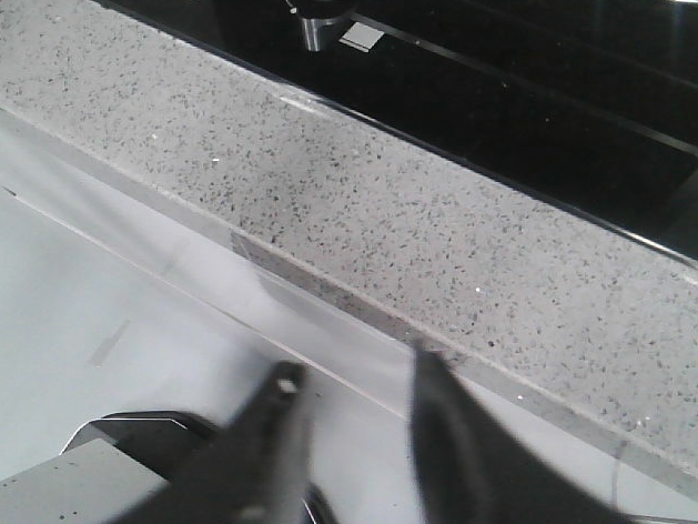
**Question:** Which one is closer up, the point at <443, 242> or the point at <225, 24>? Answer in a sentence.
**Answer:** From the camera's viewpoint, the closer of the point at <443, 242> and the point at <225, 24> is the point at <443, 242>.

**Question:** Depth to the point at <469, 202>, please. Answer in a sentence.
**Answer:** The image puts the point at <469, 202> at a depth of 26.9 cm.

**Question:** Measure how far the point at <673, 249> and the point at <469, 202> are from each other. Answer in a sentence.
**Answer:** The direct distance between the point at <673, 249> and the point at <469, 202> works out to 9.2 cm.

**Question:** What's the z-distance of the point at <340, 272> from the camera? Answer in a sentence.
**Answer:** The estimated depth of the point at <340, 272> from the camera is 25.7 cm.

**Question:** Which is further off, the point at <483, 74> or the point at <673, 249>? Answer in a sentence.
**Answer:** Of the point at <483, 74> and the point at <673, 249>, the one with the larger depth is the point at <483, 74>.

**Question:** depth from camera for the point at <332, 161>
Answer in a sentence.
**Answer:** The estimated depth of the point at <332, 161> from the camera is 28.0 cm.

